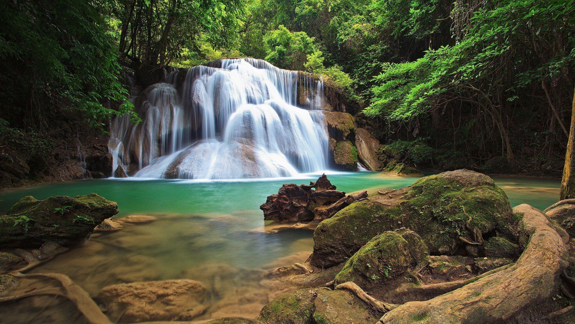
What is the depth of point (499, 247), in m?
2.135
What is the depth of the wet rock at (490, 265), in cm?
193.0
